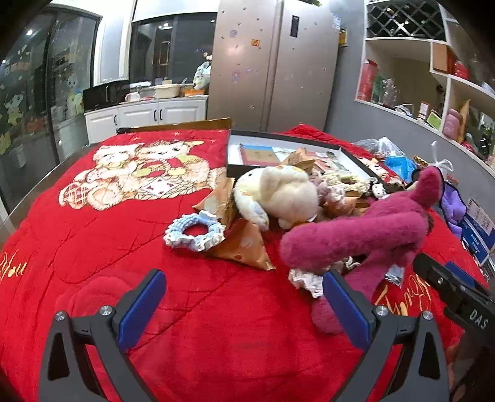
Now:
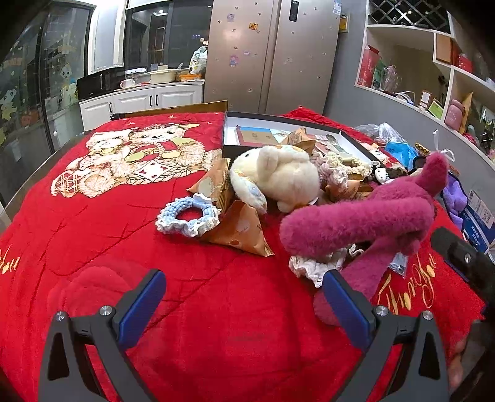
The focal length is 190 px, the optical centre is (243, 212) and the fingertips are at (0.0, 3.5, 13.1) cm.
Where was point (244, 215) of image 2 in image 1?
[247, 232]
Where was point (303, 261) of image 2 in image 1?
[302, 273]
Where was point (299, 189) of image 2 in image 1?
[298, 207]
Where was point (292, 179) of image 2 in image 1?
[292, 198]
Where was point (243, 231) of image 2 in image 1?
[246, 246]
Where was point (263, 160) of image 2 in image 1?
[265, 180]
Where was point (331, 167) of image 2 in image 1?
[330, 185]
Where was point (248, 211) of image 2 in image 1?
[252, 228]
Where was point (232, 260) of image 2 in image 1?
[236, 273]
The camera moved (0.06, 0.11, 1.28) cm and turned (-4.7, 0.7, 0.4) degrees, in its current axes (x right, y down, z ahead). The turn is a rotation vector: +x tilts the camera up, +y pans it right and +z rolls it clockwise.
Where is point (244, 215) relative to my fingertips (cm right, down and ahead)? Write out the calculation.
Same point in image 1: (247, 232)
Lens distortion: small
Corrected for the turn = (247, 232) rotated by (4.7, -0.7, -0.4) degrees = (245, 216)
Disparity in x = 245 − 244 = 1 px, too small to triangulate
Estimated depth ≈ 14.9 cm
Right of the camera = (x − centre x) × depth ÷ focal length = (244 − 243) × 14.9 ÷ 190 = 0.1 cm
Down from the camera = (y − centre y) × depth ÷ focal length = (215 − 212) × 14.9 ÷ 190 = 0.2 cm
From the fingertips = (right, down, depth) − fingertips = (0.1, 0.2, 14.9) − (0.0, 3.5, 13.1) = (0.1, -3.3, 1.8) cm
Would closing now pinch that exact spot? no
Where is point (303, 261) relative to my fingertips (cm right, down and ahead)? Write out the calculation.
Same point in image 1: (302, 273)
Lens distortion: small
Corrected for the turn = (302, 273) rotated by (4.7, -0.7, -0.4) degrees = (299, 256)
Disparity in y = 256 − 261 = -5 px, too small to triangulate
Estimated depth ≈ 12.7 cm
Right of the camera ≈ 4.3 cm
Down from the camera ≈ 3.4 cm
From the fingertips = (right, down, depth) − fingertips = (4.3, 3.4, 12.7) − (0.0, 3.5, 13.1) = (4.3, -0.1, -0.4) cm
Would closing now pinch that exact spot? maybe
